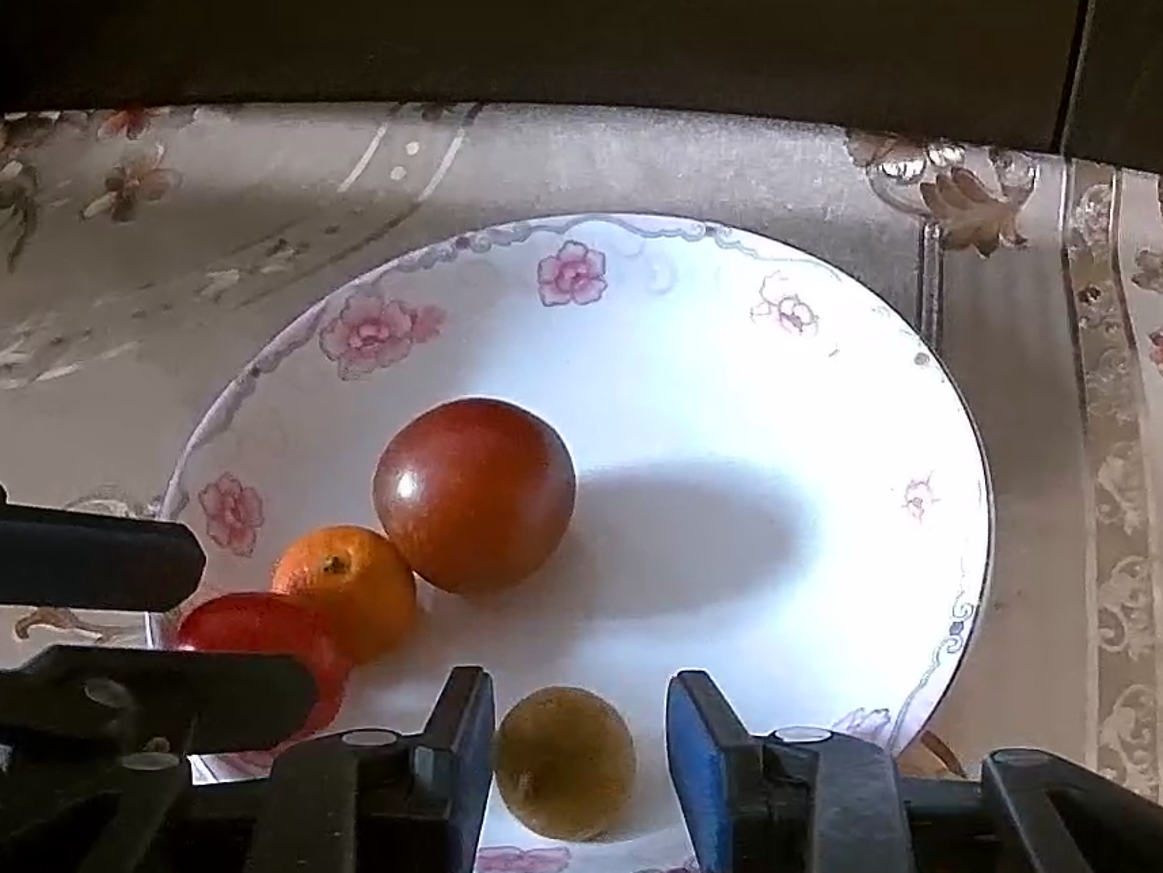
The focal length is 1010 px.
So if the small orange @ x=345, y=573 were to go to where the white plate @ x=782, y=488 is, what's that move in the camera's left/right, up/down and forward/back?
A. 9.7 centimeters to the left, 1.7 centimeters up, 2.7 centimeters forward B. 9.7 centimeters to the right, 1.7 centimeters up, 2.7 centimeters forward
B
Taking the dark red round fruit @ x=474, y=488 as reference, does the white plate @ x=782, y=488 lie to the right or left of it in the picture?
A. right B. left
A
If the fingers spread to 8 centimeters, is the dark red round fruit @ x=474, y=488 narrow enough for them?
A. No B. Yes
B
